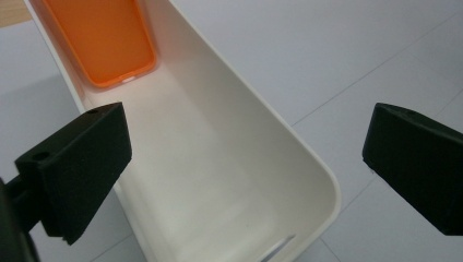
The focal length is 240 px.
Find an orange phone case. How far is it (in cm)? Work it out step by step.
Pixel: (102, 26)
Endpoints: (68, 47), (140, 16)
Size in the image = √((140 - 68)² + (47 - 16)²) = 78 px
Physical size ≈ 7.2 cm
Distance from the camera = focal length × physical size / size in the image = 240 × 7.2 / 78 = 22.2 cm
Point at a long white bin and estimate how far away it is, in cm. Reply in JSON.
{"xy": [227, 189], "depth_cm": 21.0}
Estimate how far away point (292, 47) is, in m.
0.323
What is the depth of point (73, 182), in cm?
6.1
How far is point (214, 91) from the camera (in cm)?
19.9
